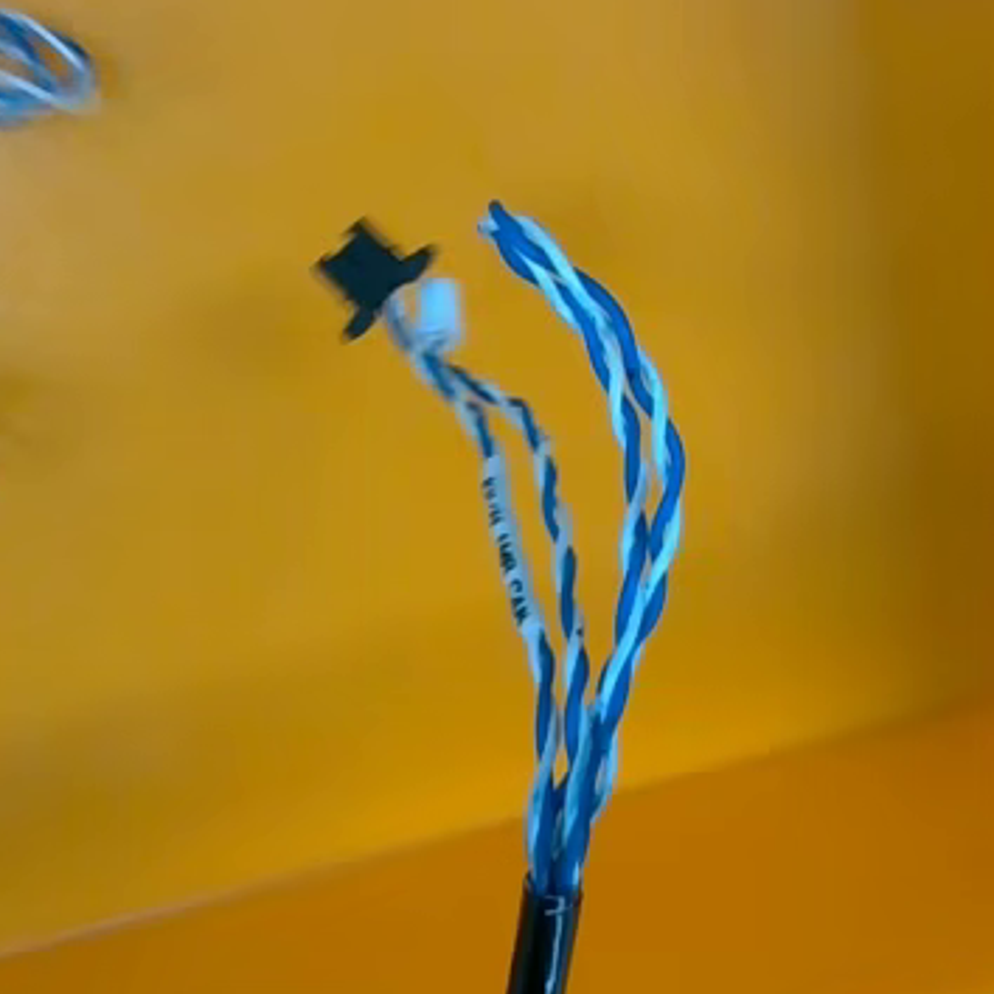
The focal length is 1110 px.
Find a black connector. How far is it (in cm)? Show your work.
Location: (374, 270)
Edge pixels: (340, 245), (392, 297)
Apparent size = √((392 - 340)² + (297 - 245)²) = 74 px
Real size ≈ 1.1 cm
Distance from the camera = focal length × real size / apparent size = 1110 × 1.1 / 74 = 16.5 cm
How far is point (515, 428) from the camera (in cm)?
18.7
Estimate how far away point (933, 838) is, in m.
0.197
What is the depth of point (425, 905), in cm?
21.7
